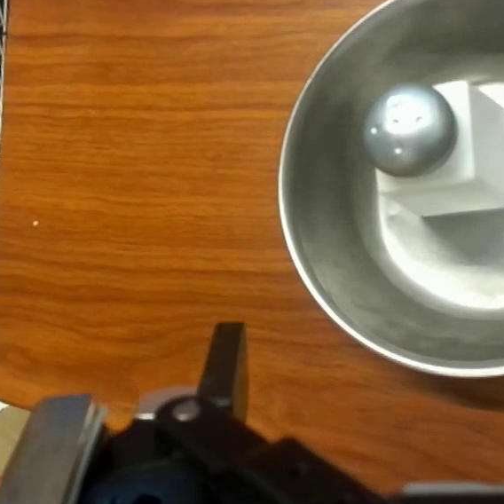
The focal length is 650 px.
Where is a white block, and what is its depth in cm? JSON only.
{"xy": [469, 185], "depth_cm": 19.1}
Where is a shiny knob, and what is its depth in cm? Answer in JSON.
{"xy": [410, 119], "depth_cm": 17.3}
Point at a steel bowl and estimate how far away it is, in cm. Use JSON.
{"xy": [473, 294], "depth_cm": 24.0}
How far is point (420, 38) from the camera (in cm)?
21.9
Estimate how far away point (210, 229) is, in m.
0.296
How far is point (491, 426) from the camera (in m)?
0.244
